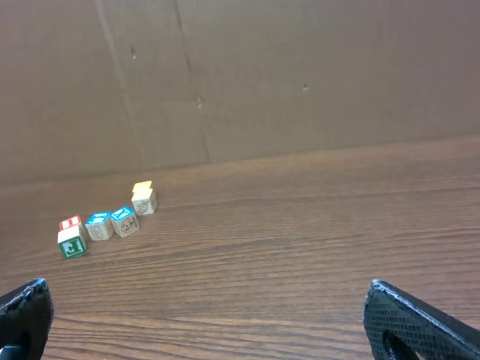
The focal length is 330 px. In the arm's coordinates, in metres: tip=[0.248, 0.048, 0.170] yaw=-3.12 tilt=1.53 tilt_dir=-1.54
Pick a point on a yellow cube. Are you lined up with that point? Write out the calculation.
Yellow cube: pixel (143, 190)
Where the gripper would land if lowered vertically: below the picture
Gap right in the picture ~ -0.140 m
Gap up in the picture ~ 0.394 m
Picture right, in the arm's axes = (cos(yaw), sin(yaw)) = (cos(-3.12), sin(-3.12)) = (-1.000, -0.022)
Picture up, in the arm's axes = (-sin(yaw), cos(yaw)) = (0.022, -1.000)
Move = gap right * picture right + gap up * picture up = -0.140 * (-1.000, -0.022) + 0.394 * (0.022, -1.000) = (0.149, -0.391) m
Goal = tip + move = (0.248, 0.048) + (0.149, -0.391) = (0.397, -0.343) m
Distance to move = sqrt(0.149**2 + (-0.391)**2) = 0.418 m
Lined up (within 0.02 m)? 0.418 >= 0.02, so no
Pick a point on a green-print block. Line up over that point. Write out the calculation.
Green-print block: pixel (71, 245)
Where the gripper would land if lowered vertically: below the picture
Gap right in the picture ~ -0.229 m
Gap up in the picture ~ 0.290 m
Picture right, in the arm's axes = (cos(yaw), sin(yaw)) = (cos(-3.12), sin(-3.12)) = (-1.000, -0.022)
Picture up, in the arm's axes = (-sin(yaw), cos(yaw)) = (0.022, -1.000)
Move = gap right * picture right + gap up * picture up = -0.229 * (-1.000, -0.022) + 0.290 * (0.022, -1.000) = (0.235, -0.285) m
Goal = tip + move = (0.248, 0.048) + (0.235, -0.285) = (0.483, -0.237) m
Distance to move = sqrt(0.235**2 + (-0.285)**2) = 0.369 m
Lined up already (within 0.02 m)? 0.369 >= 0.02, so no
